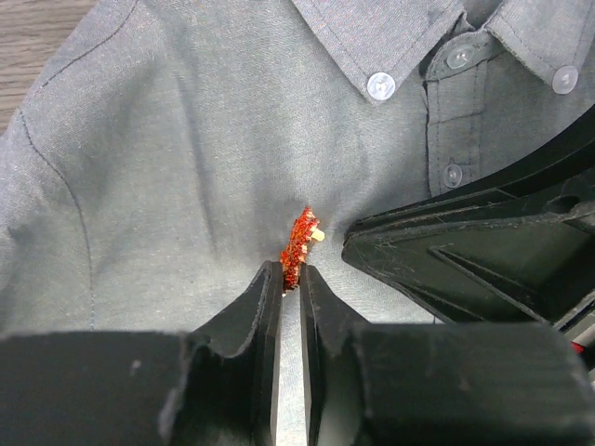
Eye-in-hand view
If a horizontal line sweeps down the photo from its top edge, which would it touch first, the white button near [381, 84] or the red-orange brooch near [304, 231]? The white button.
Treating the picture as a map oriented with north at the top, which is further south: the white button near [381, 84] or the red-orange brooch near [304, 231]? The red-orange brooch.
